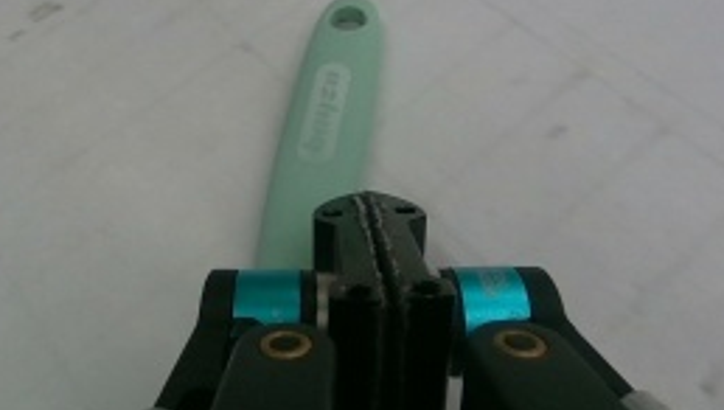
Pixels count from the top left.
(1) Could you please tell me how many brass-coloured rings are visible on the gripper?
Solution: Two rings
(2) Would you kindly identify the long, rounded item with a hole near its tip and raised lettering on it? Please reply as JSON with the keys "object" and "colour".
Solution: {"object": "handle", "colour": "pale green"}
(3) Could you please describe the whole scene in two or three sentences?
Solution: A robot gripper with black jaws and shiny blue cylindrical parts reaches in from the bottom of the view. Beyond it, a long pale green object with a rounded end and a hole lies on a light grey surface with faint lines and marks. The gripper hides the object's lower part.
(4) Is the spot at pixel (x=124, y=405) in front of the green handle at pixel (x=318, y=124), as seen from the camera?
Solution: Yes
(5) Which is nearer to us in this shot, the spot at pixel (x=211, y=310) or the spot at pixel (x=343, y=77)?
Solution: The spot at pixel (x=211, y=310)
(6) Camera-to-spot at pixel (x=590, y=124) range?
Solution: 12.8 cm
